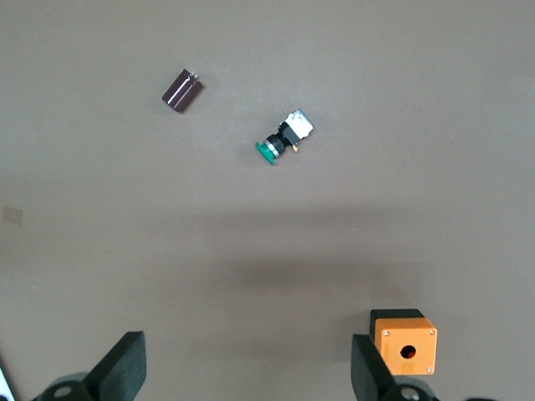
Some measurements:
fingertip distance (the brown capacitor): 15.5 inches
